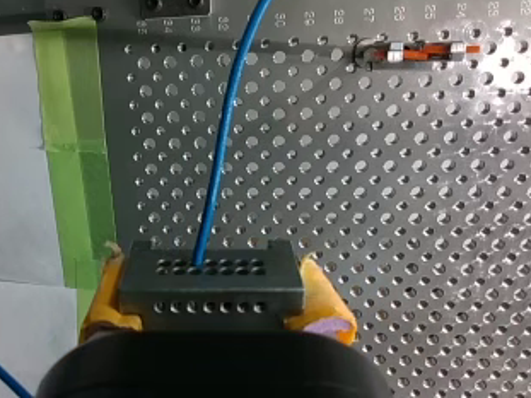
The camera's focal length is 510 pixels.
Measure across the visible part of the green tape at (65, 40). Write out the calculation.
Physical span ≈ 4.9 cm
Edge pixels: (50, 173), (107, 166)
Span in pixels = √((107 − 50)² + (173 − 166)²) = 57 px
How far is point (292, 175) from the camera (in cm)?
39.0
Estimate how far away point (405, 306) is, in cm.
40.7
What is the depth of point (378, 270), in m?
0.402
